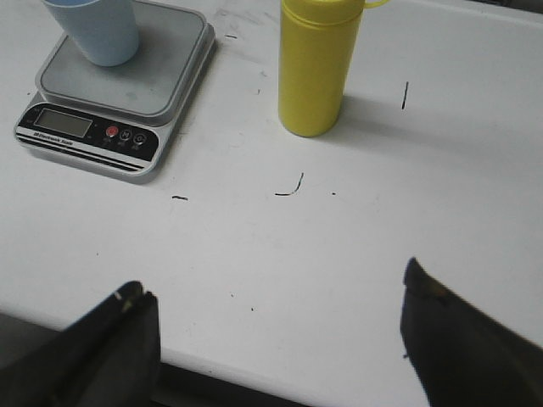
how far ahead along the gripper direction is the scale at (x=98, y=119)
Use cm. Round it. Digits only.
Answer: 31
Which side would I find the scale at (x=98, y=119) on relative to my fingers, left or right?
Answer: left
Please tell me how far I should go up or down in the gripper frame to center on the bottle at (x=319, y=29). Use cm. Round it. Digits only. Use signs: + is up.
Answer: 8
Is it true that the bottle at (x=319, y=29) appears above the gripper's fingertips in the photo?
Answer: yes
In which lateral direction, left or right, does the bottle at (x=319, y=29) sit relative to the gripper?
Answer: right
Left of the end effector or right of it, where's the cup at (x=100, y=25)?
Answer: left
